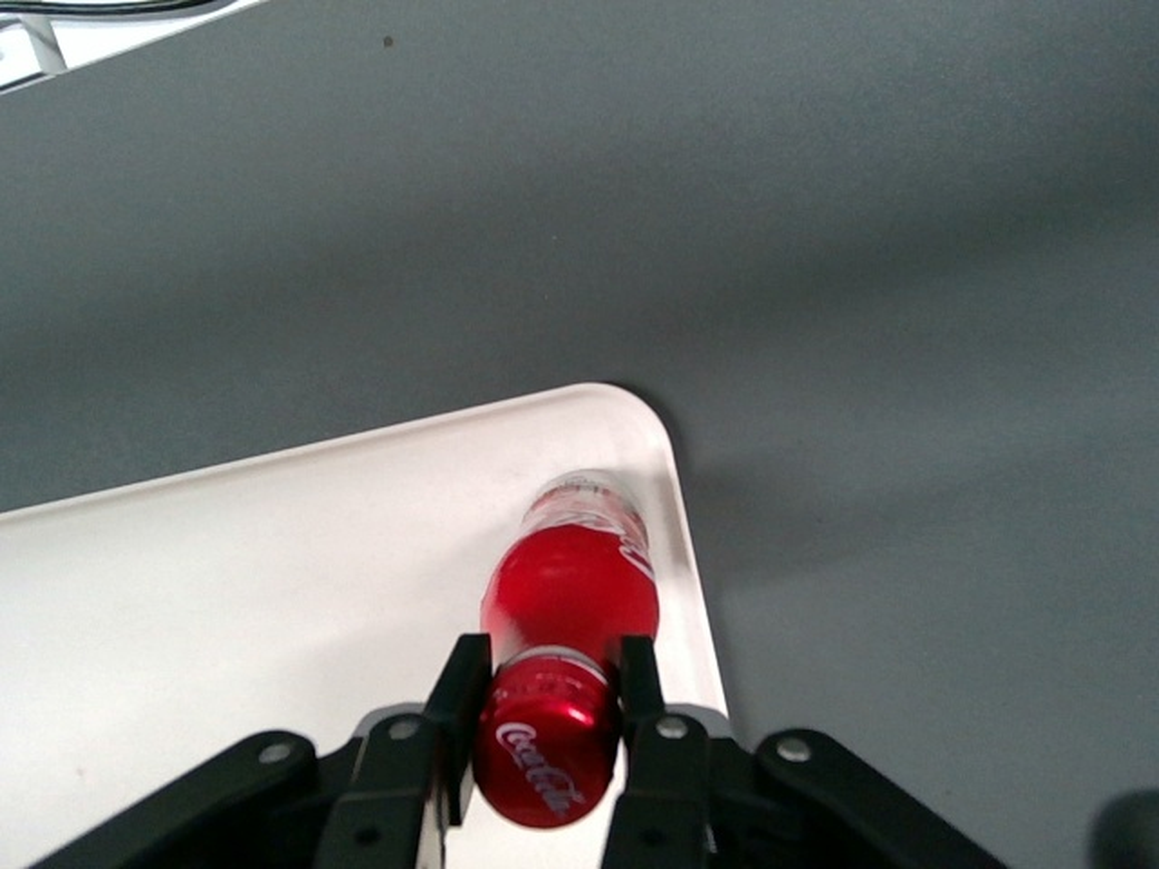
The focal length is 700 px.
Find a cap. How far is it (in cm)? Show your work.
Pixel: (549, 723)
Opposite edges: (529, 826), (564, 654)
Apparent size = √((564 - 529)² + (826 - 654)²) = 176 px
Actual size ≈ 3.1 cm
Depth = focal length × actual size / apparent size = 700 × 3.1 / 176 = 12.3 cm
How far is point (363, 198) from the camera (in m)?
0.301
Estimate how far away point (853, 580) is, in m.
0.303
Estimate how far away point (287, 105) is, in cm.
30.0
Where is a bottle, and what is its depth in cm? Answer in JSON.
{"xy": [573, 587], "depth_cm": 17.9}
